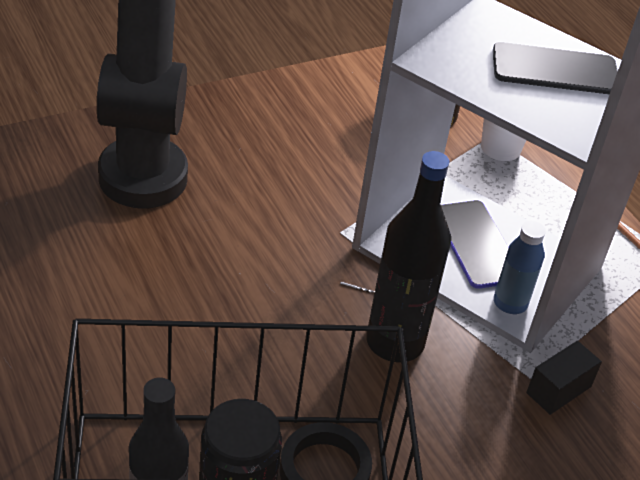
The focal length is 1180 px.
The distance between the lens and the bottle at pixel [521, 269] is 1.47 m.
The distance between the lens and the jar at pixel [240, 442] is 1.20 m.
The distance between the lens and the surface at [186, 232] is 1.59 m.
The distance between the lens and the box at pixel [563, 377] is 1.41 m.
The distance between the lens and the surface at [628, 365] is 1.50 m.
The distance between the lens and the surface at [238, 373] is 1.43 m.
As far as I can tell, the surface at [159, 468] is 1.16 m from the camera.
The estimated depth of the surface at [481, 202] from the camera is 1.67 m.
